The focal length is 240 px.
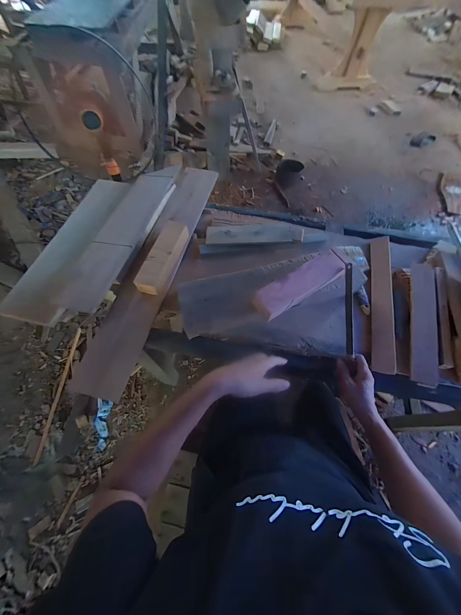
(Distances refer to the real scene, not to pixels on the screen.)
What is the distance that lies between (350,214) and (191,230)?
5.213ft

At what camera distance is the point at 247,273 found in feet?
1.870

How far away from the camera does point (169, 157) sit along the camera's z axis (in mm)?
1898

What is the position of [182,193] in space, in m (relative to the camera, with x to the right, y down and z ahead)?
(-0.161, -0.384, 0.799)

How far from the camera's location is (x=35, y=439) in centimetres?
112.7

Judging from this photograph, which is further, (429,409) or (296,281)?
(429,409)

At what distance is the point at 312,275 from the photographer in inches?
20.65

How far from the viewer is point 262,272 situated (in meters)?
0.573

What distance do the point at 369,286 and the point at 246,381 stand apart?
0.489 metres

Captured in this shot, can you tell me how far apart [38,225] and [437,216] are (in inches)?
115.25

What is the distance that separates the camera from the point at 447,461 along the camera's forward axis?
105.1 cm

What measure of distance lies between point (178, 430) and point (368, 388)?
0.377 metres

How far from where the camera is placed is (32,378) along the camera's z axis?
3.929 ft

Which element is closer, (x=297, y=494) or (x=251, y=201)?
(x=297, y=494)

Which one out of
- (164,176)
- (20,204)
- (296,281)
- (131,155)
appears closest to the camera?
(296,281)

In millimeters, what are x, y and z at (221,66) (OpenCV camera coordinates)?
(-50, -1266, 1244)

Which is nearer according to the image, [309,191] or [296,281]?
[296,281]

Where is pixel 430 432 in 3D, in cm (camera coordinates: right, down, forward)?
(92.1, 57.4, 109.5)

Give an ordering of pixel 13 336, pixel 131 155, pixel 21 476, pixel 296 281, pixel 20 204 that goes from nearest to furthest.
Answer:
pixel 296 281
pixel 21 476
pixel 13 336
pixel 20 204
pixel 131 155

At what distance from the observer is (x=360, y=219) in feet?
5.938

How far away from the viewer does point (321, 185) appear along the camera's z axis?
6.377 ft

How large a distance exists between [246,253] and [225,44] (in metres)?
1.211

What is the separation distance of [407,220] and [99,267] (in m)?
2.144
